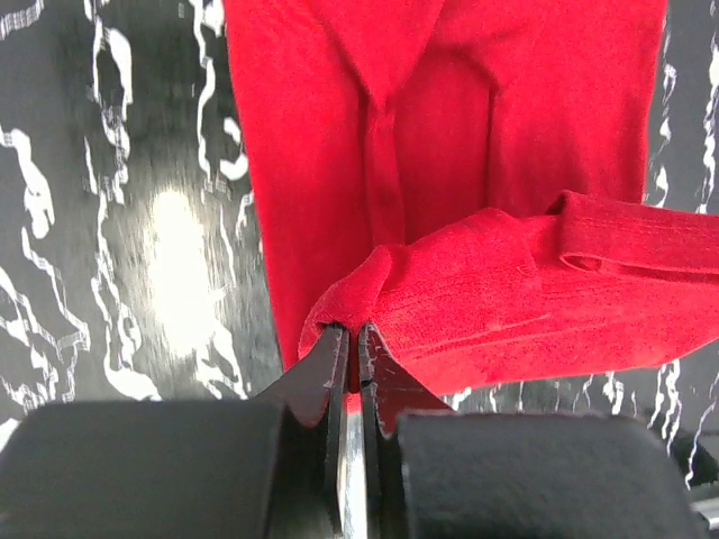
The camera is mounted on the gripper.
The left-right offset of the red cloth @ (398, 117) with respect to the end effector is 0.9 in right.
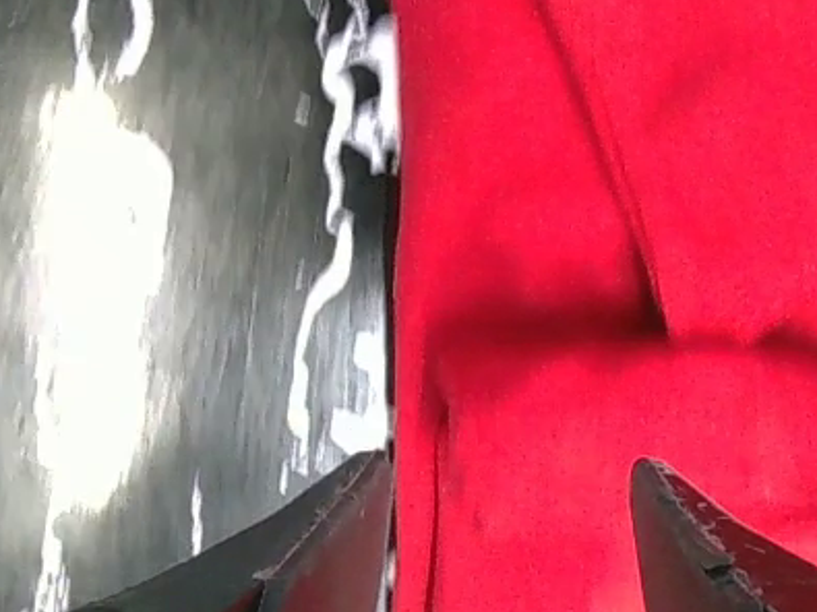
The left-right offset of the red cloth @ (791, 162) with respect to the end effector is 2.5 in right.
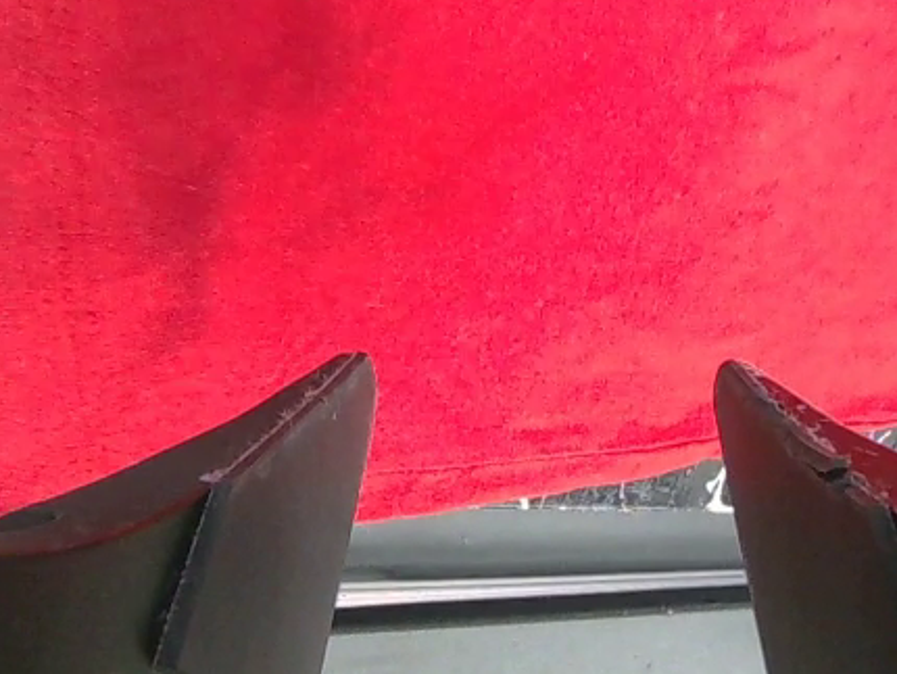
The left-right offset of the red cloth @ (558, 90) with respect to the end effector is 0.1 in right.
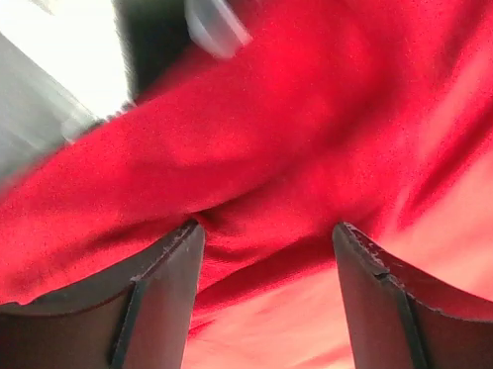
The left-right offset of the red cloth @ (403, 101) with respect to the end effector is 1.7 in right.
